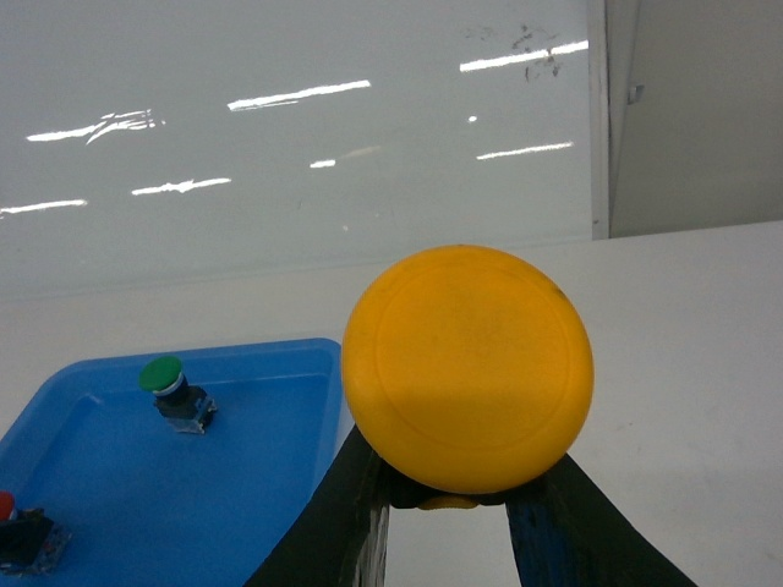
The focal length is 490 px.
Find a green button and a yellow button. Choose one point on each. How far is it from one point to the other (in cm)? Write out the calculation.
Green button: pixel (164, 369), depth ≈ 42.1 cm
Yellow button: pixel (469, 360), depth ≈ 6.9 cm
Offset across the image ≈ 22.0 cm
Depth offset = 42.1 − 6.9 = 35.2 cm
Distance = √(offset across the image² + depth offset²) = √(22.0² + 35.2²) = 41.5 cm
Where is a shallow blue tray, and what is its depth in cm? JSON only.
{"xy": [162, 506], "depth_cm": 40.5}
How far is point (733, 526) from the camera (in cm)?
33.0
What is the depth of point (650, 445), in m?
0.383
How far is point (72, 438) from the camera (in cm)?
48.1
